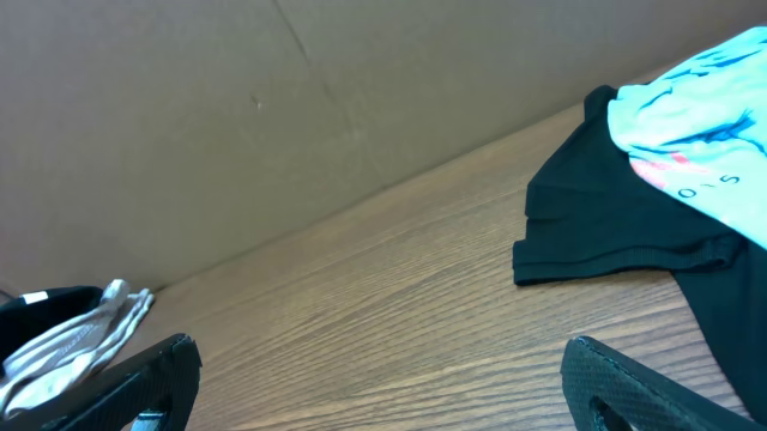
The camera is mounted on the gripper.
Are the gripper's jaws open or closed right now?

The gripper is open, with a wide gap between its two jaws.

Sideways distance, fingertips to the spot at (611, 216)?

Right 0.196 m.

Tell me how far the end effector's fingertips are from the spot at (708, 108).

Roughly 0.412 m.

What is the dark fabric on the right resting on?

The wood-grain surface.

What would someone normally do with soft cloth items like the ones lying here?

Wear them as clothing.

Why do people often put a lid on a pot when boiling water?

A lid traps heat, so the water boils faster.

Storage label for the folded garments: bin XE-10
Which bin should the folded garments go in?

The folded garments should go in bin XE-10.

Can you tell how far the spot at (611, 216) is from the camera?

Roughly 0.330 m.

